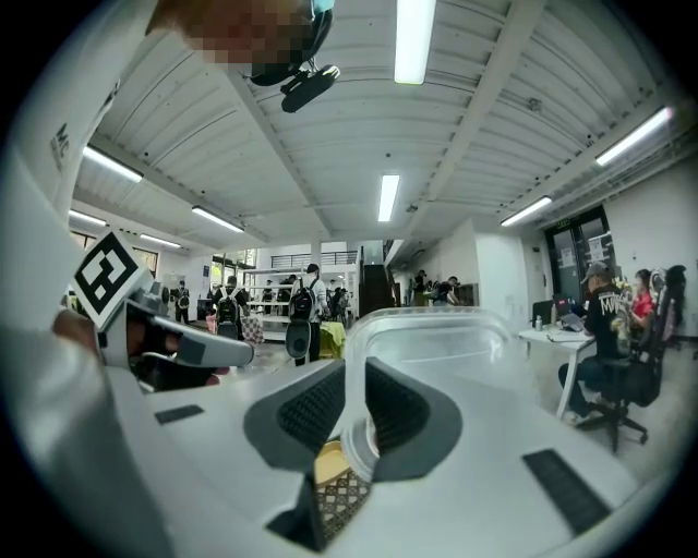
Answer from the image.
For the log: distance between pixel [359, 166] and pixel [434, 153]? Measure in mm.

993

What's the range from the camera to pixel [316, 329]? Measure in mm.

2185

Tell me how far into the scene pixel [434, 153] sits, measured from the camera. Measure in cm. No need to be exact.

165

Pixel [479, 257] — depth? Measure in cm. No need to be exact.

294

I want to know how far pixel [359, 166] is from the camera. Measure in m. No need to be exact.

1.97

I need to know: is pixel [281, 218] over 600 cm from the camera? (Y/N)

N

